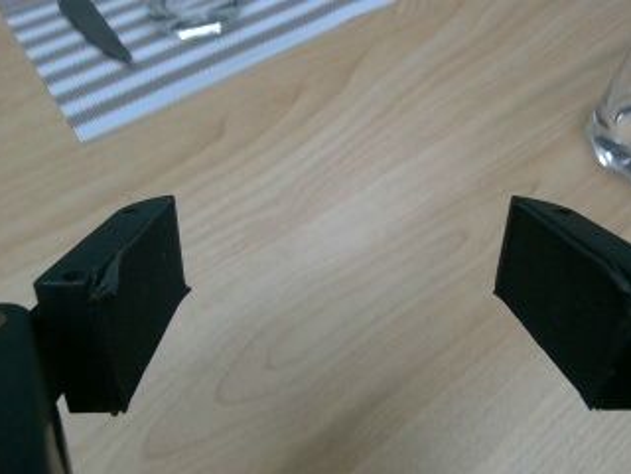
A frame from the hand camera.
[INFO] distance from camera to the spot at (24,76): 26.9 centimeters.
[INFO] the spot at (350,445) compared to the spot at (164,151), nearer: The spot at (350,445).
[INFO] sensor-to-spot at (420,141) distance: 23.4 centimeters.
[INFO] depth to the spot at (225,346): 18.0 centimeters.
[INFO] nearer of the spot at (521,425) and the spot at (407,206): The spot at (521,425).
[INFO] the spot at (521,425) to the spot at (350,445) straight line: 6.8 centimeters.
